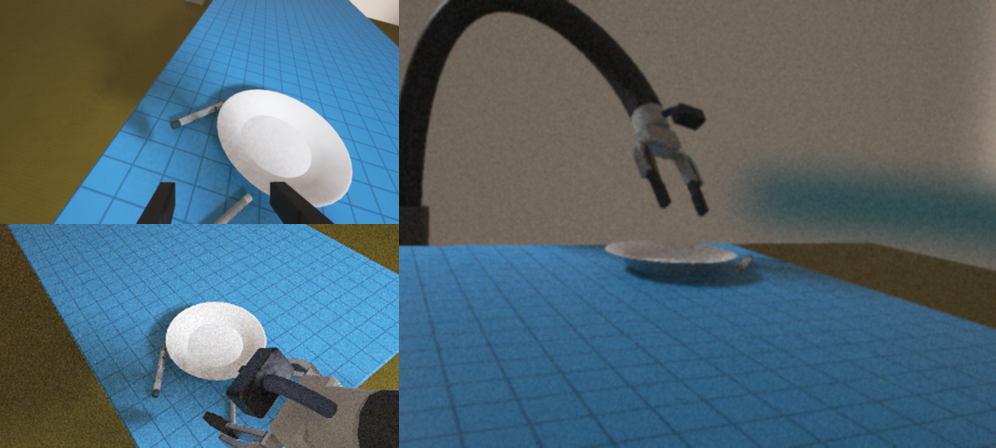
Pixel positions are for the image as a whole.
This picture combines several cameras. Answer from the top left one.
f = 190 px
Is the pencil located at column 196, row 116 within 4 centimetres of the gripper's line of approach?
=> No.
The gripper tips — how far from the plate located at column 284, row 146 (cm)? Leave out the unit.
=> 16.2
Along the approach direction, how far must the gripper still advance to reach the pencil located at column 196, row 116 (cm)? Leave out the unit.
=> 12.8
